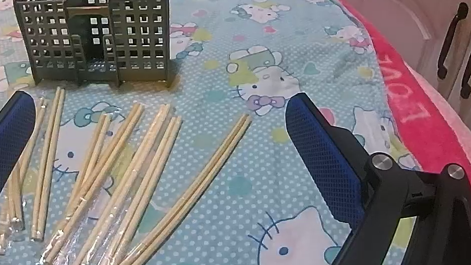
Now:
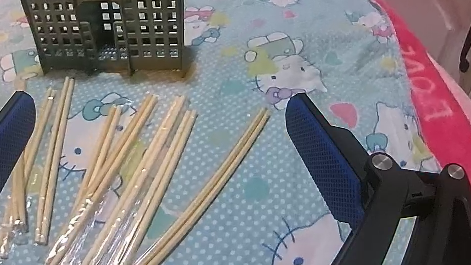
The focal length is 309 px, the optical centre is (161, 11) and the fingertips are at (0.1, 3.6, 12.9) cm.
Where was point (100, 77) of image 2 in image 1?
[90, 88]
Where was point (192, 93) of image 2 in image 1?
[176, 101]
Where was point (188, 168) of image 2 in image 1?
[175, 168]
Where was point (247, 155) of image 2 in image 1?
[230, 156]
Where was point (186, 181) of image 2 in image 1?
[173, 180]
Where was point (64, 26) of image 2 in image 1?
[56, 39]
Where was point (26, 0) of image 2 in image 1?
[20, 13]
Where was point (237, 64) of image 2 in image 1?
[219, 75]
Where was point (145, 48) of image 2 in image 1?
[132, 60]
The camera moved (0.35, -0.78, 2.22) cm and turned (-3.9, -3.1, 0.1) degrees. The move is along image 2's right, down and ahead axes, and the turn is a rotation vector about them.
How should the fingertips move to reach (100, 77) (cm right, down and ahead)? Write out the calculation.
In image 1: (90, 88)
Lens distortion: too large to triangulate
Estimated depth ≈ 33.3 cm
Right of the camera ≈ -6.7 cm
Down from the camera ≈ 7.4 cm
Offset = (right, down, depth) - fingertips = (-6.7, 7.4, 33.3) - (0.1, 3.6, 12.9) = (-6.8, 3.8, 20.4) cm
Between the fingers? no
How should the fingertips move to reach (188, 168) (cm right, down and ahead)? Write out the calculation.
In image 1: (175, 168)
Lens distortion: large, but it has little effect on this depth
Without the rotation = (175, 168) rotated by (3.9, 3.1, -0.1) degrees = (191, 143)
Shift in y = 143 - 168 = -25 px
Pixels from centre = 143 - 11 = 132 px
Depth = (focal length × move down - pixels from centre × move ahead) / shift = (309 × (-0.78) - 132 × 2.22) / (-25) = (-241.02 - 293.04) / (-25) = -534.06 / (-25) = 21.4 cm
Right of the camera ≈ 2.1 cm
Down from the camera ≈ 12.1 cm
Offset = (right, down, depth) - fingertips = (2.1, 12.1, 21.4) - (0.1, 3.6, 12.9) = (2.0, 8.5, 8.5) cm
Between the fingers? no
